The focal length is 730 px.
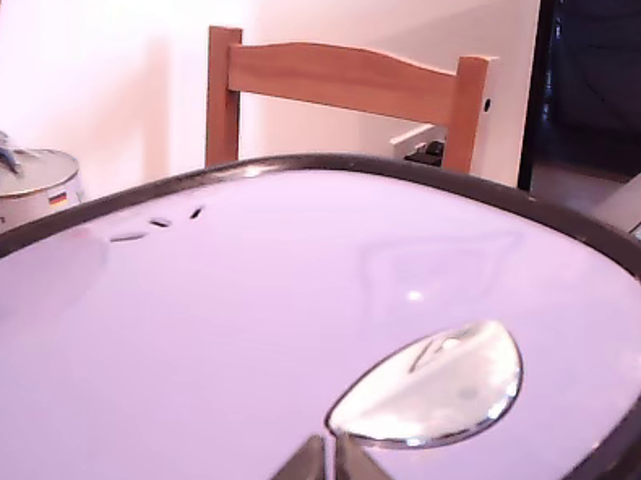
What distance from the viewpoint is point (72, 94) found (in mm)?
759

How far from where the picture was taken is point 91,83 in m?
0.773

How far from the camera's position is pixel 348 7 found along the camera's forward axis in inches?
40.77

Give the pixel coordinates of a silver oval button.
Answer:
(432, 383)

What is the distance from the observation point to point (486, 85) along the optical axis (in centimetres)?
66.1

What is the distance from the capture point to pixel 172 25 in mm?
825

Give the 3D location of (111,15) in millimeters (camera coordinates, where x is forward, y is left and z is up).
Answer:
(764, 214, 229)

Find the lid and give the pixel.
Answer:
(197, 373)

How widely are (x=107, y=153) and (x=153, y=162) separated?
6.5cm

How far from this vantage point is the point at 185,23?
2.747ft

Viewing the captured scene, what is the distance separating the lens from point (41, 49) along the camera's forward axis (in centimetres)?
72.1

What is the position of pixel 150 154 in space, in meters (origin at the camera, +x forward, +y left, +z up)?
(0.859, 0.199, 0.099)

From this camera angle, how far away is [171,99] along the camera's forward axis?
856 millimetres
